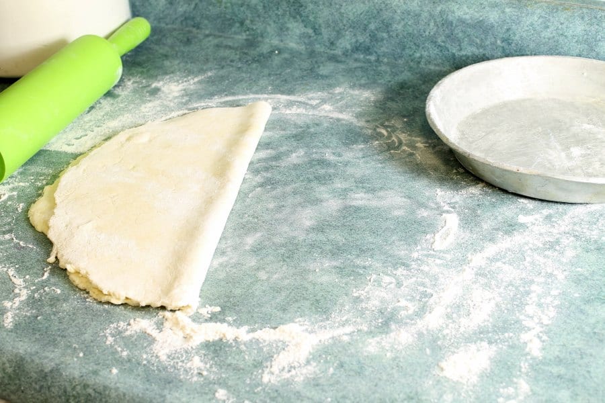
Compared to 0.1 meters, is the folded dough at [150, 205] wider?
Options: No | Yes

Yes

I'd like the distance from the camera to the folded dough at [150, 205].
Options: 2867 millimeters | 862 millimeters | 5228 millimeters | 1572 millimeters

862 millimeters

